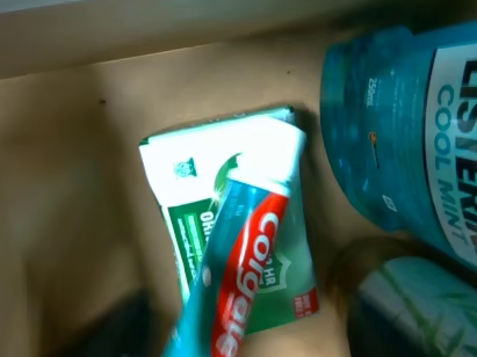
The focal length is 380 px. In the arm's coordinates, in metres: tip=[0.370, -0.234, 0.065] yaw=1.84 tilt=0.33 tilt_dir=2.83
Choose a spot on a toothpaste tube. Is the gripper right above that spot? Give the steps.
Toothpaste tube: at (199, 356)
Where the gripper would land: (233, 268)
Error right in the picture ≈ -0.011 m
Error up in the picture ≈ -0.026 m
Picture right, in the arm's axes = (cos(yaw), sin(yaw)) = (cos(1.84), sin(1.84)) = (-0.266, 0.964)
Picture up, in the arm's axes = (-sin(yaw), cos(yaw)) = (-0.964, -0.266)
Move = error right × picture right + error up × picture up = -0.011 × (-0.266, 0.964) + (-0.026) × (-0.964, -0.266) = (0.028, -0.004) m
Goal = tip + move = (0.370, -0.234) + (0.028, -0.004) = (0.398, -0.238) m
Distance to move = √(0.028² + (-0.004)²) = 0.028 m
Lined up (within 0.02 m)? 0.028 ≥ 0.02, so no
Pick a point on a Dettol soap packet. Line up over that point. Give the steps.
Dettol soap packet: at (192, 154)
Where the gripper would land: (233, 268)
Error right in the picture ≈ -0.011 m
Error up in the picture ≈ 0.032 m
Picture right, in the arm's axes = (cos(yaw), sin(yaw)) = (cos(1.84), sin(1.84)) = (-0.266, 0.964)
Picture up, in the arm's axes = (-sin(yaw), cos(yaw)) = (-0.964, -0.266)
Move = error right × picture right + error up × picture up = -0.011 × (-0.266, 0.964) + 0.032 × (-0.964, -0.266) = (-0.028, -0.019) m
Goal = tip + move = (0.370, -0.234) + (-0.028, -0.019) = (0.342, -0.253) m
Distance to move = √((-0.028)² + (-0.019)²) = 0.034 m
Lined up to begin with (within 0.02 m)? 0.034 ≥ 0.02, so no
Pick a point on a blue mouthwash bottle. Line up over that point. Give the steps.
Blue mouthwash bottle: at (416, 118)
Where the gripper would land: (233, 268)
Error right in the picture ≈ 0.044 m
Error up in the picture ≈ 0.047 m
Picture right, in the arm's axes = (cos(yaw), sin(yaw)) = (cos(1.84), sin(1.84)) = (-0.266, 0.964)
Picture up, in the arm's axes = (-sin(yaw), cos(yaw)) = (-0.964, -0.266)
Move = error right × picture right + error up × picture up = 0.044 × (-0.266, 0.964) + 0.047 × (-0.964, -0.266) = (-0.057, 0.030) m
Goal = tip + move = (0.370, -0.234) + (-0.057, 0.030) = (0.313, -0.204) m
Distance to move = √((-0.057)² + 0.030²) = 0.064 m
Lined up to begin with (within 0.02 m)? 0.064 ≥ 0.02, so no
